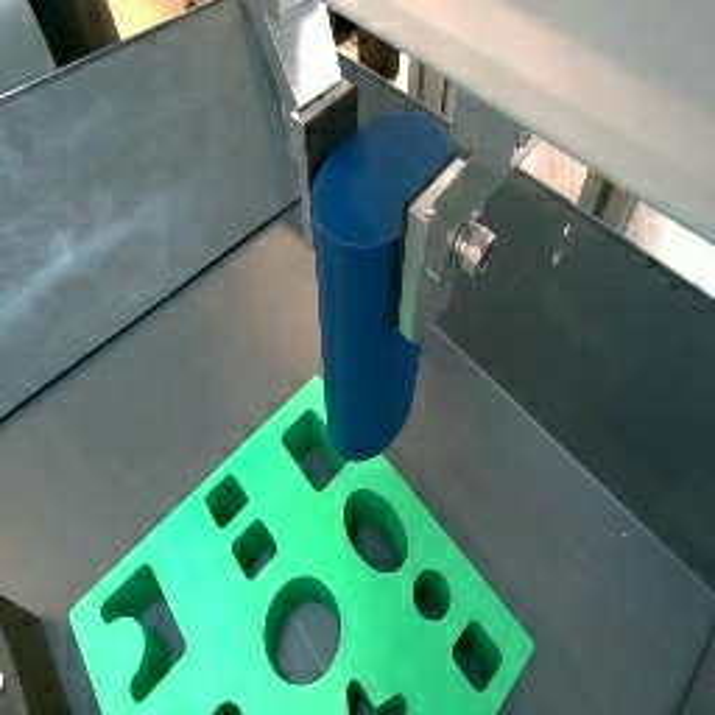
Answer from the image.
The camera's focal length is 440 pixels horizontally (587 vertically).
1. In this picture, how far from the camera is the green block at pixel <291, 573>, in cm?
31.2 cm
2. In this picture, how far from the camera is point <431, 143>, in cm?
13.3 cm
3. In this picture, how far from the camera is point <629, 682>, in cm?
31.8 cm
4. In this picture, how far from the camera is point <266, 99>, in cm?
55.2 cm
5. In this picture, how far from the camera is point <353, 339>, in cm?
14.0 cm
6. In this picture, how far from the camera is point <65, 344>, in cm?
46.2 cm
